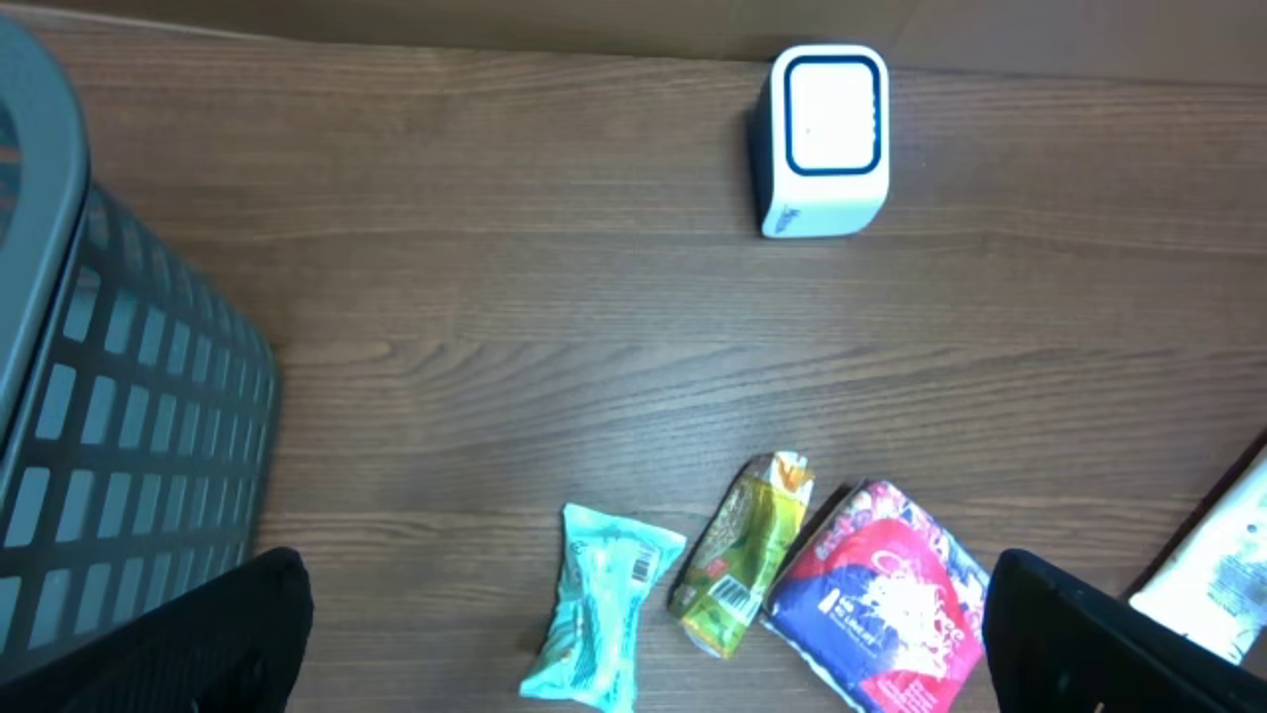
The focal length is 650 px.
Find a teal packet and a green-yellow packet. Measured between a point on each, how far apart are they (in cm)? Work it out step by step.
Teal packet: at (622, 553), depth ≈ 43.1 cm
Green-yellow packet: at (755, 527), depth ≈ 42.3 cm
Gap across the image ≈ 9.0 cm
Depth gap = 43.1 − 42.3 = 0.8 cm
Distance = √(gap across the image² + depth gap²) = √(9.0² + 0.8²) = 9.0 cm
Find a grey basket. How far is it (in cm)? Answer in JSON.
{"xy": [139, 367], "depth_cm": 27.3}
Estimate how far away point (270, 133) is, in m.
0.505
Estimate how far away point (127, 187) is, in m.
0.485
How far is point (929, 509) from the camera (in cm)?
48.7
